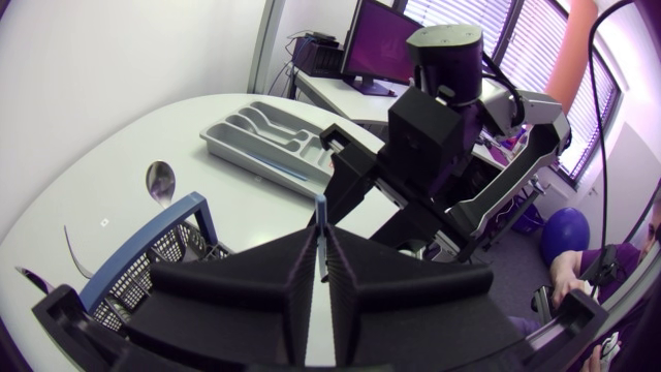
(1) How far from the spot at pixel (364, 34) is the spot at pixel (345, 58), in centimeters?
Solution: 16.9 cm or so.
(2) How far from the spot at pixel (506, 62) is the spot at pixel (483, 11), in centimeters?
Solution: 57.6 cm or so.
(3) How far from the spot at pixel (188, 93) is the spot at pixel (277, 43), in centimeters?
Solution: 71.9 cm or so.
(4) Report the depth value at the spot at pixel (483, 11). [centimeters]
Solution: Maybe 152.6 cm.
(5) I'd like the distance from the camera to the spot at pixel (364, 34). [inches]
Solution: 42.0 in or so.
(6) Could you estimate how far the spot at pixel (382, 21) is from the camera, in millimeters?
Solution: About 1061 mm from the camera.
